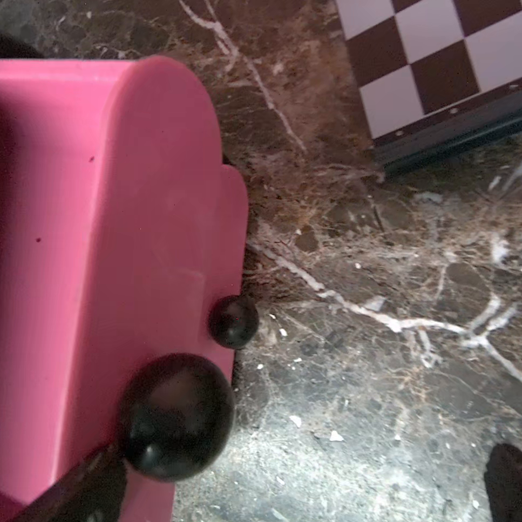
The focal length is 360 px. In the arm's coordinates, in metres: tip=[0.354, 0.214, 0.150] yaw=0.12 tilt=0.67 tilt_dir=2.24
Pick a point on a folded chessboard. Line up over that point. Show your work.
Folded chessboard: pixel (479, 22)
Going straight down, the gripper lands at: (389, 366)
Gap right in the image ~ 0.052 m
Gap up in the image ~ 0.165 m
Image right, in the arm's axes = (cos(yaw), sin(yaw)) = (cos(0.12), sin(0.12)) = (0.993, 0.120)
Image up, in the arm's axes = (-sin(yaw), cos(yaw)) = (-0.120, 0.993)
Move = gap right * image right + gap up * image up = 0.052 * (0.993, 0.120) + 0.165 * (-0.120, 0.993) = (0.032, 0.170) m
Goal = tip + move = (0.354, 0.214) + (0.032, 0.170) = (0.386, 0.384) m
Distance to move = sqrt(0.032**2 + 0.170**2) = 0.173 m
Already lined up (within 0.02 m)? 0.173 >= 0.02, so no
